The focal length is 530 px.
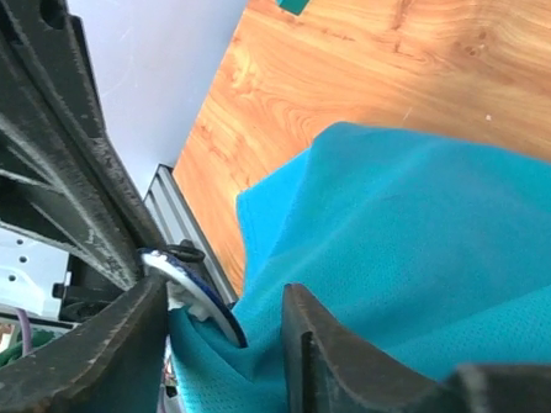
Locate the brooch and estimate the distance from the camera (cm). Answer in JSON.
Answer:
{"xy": [202, 295], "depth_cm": 13.8}

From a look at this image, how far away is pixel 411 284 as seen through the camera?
0.722 feet

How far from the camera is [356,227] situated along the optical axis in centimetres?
25.1

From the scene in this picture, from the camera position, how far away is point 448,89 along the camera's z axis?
1.149 ft

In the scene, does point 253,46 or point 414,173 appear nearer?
point 414,173

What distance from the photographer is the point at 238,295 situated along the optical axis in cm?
50.3

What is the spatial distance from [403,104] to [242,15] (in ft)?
1.23

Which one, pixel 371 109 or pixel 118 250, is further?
pixel 371 109

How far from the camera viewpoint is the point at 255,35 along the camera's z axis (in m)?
0.64

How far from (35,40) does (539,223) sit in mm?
218

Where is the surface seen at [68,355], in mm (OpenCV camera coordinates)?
(-35, 25, 86)

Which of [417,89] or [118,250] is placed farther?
[417,89]

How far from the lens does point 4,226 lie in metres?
0.17

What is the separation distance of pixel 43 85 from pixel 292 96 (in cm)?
39.2

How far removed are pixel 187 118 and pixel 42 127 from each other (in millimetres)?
657

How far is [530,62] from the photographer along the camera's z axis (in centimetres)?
30.4

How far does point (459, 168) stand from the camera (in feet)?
0.94

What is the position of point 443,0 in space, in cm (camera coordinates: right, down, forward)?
(11.6, -14.3, 37.9)
